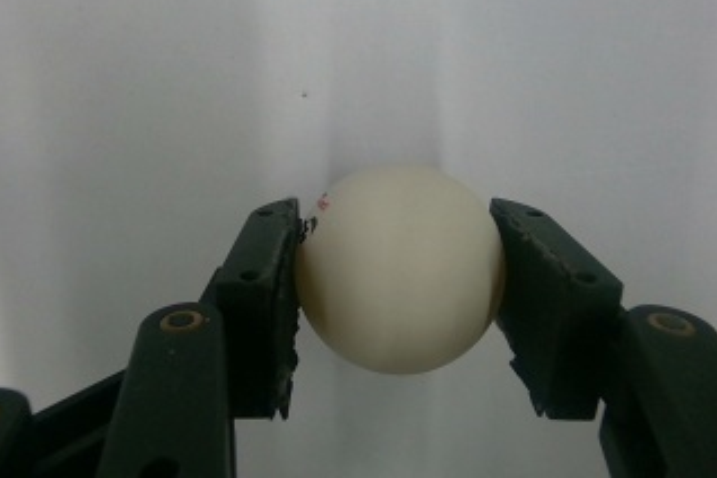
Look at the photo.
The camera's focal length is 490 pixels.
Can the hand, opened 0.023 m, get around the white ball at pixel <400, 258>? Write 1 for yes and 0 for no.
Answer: 0
